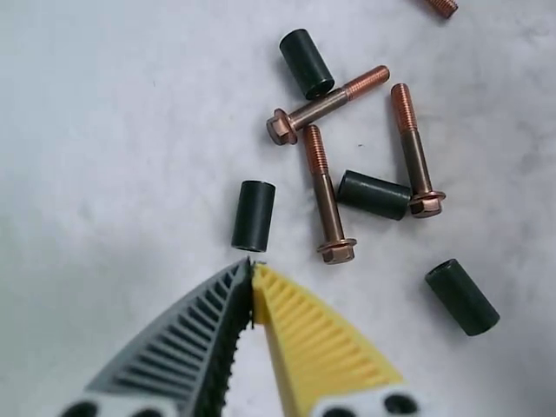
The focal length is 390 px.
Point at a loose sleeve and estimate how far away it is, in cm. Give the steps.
Pixel: (253, 215)
Endpoints: (248, 250), (259, 180)
Span in pixels = sqrt((259 - 248)**2 + (250 - 180)**2) = 71 px
True span ~ 3.5 cm
Distance from the camera = focal length * true span / span in pixels = 390 * 3.5 / 71 = 19.2 cm
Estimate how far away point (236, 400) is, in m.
0.188
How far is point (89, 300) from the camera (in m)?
0.199
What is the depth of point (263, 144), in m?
0.215
